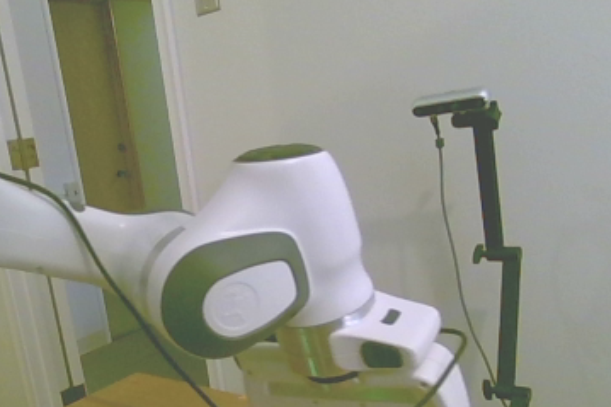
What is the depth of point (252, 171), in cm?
47.5
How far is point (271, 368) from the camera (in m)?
0.592
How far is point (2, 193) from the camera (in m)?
0.469
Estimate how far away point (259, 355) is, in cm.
59.8
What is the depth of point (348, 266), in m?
0.507
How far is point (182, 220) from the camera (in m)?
0.519
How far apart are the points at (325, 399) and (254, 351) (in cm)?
7.8
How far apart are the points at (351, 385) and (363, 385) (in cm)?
1.1
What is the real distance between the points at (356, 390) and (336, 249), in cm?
13.3
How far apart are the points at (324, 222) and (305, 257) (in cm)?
2.9
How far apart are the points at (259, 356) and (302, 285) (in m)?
0.137
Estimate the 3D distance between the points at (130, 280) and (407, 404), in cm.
24.2
